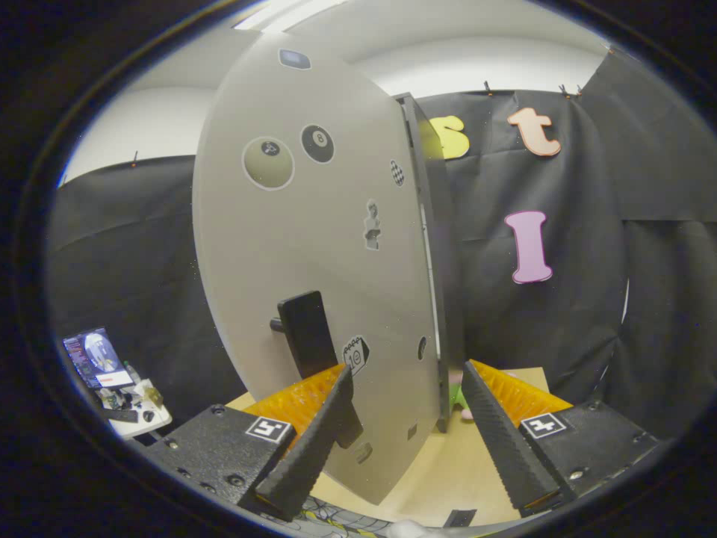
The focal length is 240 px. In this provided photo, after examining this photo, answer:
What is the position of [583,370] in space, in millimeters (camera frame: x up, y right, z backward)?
(-569, 1043, -650)

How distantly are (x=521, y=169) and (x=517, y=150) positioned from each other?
10.1cm

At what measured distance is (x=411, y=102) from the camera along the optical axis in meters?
0.343

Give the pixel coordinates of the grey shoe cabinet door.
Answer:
[316,246]

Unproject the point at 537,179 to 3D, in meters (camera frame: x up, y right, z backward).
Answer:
(0.409, 0.668, -0.673)

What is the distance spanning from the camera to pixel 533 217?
28.19 inches

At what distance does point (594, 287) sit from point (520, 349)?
0.466m

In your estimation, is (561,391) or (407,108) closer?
(407,108)

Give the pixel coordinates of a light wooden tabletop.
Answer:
(451,470)

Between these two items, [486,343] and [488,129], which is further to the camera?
[486,343]

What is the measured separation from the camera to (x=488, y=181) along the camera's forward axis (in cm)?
78.1

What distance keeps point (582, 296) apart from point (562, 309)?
115 mm

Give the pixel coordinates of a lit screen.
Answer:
(96, 357)

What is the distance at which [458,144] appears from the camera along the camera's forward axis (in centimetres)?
80.2

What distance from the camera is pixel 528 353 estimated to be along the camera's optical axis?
815 mm

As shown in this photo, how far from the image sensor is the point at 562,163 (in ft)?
1.941

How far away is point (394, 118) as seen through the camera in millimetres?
336

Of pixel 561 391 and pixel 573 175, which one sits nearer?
pixel 573 175

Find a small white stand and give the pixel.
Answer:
(140, 411)

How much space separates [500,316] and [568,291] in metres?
0.330

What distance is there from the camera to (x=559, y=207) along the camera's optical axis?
0.649 meters
